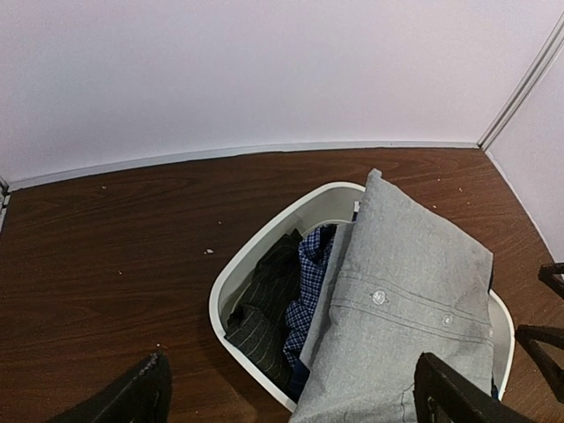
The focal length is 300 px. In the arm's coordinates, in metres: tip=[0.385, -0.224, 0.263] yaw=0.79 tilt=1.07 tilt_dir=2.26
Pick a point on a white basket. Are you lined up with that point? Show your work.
White basket: at (330, 203)
Where the gripper would land if it went straight down: (251, 397)
Offset right in the picture ≈ 0.089 m
Offset up in the picture ≈ 0.247 m
Picture right, in the arm's axes = (cos(yaw), sin(yaw)) = (cos(0.79), sin(0.79)) = (0.704, 0.710)
Picture up, in the arm's axes = (-sin(yaw), cos(yaw)) = (-0.710, 0.704)
Move = offset right × picture right + offset up × picture up = 0.089 × (0.704, 0.710) + 0.247 × (-0.710, 0.704) = (-0.113, 0.237) m
New position = tip + move = (0.385, -0.224) + (-0.113, 0.237) = (0.272, 0.013) m
Distance to move = √((-0.113)² + 0.237²) = 0.263 m
Lined up (within 0.02 m)? 0.263 ≥ 0.02, so no
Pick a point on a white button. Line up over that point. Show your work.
White button: at (379, 297)
Where the gripper would land if it went straight down: (251, 397)
Offset right in the picture ≈ 0.090 m
Offset up in the picture ≈ 0.072 m
Picture right, in the arm's axes = (cos(yaw), sin(yaw)) = (cos(0.79), sin(0.79)) = (0.704, 0.710)
Picture up, in the arm's axes = (-sin(yaw), cos(yaw)) = (-0.710, 0.704)
Move = offset right × picture right + offset up × picture up = 0.090 × (0.704, 0.710) + 0.072 × (-0.710, 0.704) = (0.012, 0.115) m
New position = tip + move = (0.385, -0.224) + (0.012, 0.115) = (0.397, -0.109) m
Distance to move = √(0.012² + 0.115²) = 0.116 m
Already lined up (within 0.02 m)? 0.116 ≥ 0.02, so no
